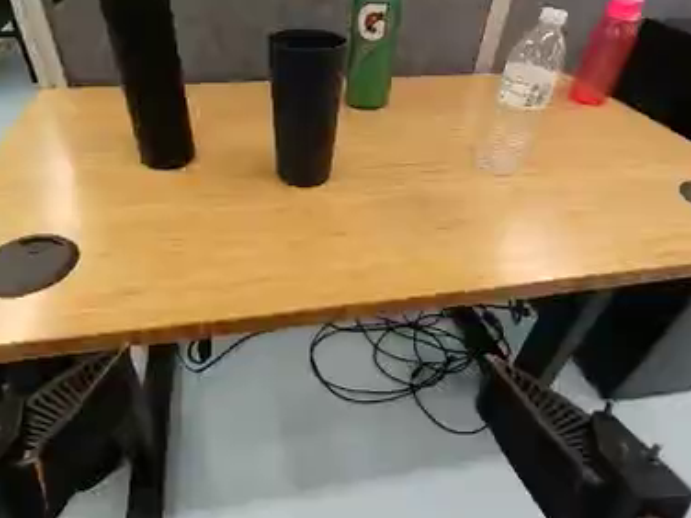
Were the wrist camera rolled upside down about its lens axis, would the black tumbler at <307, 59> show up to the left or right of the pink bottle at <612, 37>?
right
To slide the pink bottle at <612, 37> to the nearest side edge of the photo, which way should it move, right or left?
right
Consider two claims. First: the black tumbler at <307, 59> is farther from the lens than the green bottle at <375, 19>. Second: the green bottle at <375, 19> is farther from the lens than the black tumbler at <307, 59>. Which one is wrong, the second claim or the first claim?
the first claim
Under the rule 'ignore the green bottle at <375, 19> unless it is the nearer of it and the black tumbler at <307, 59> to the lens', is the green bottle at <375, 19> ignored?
yes
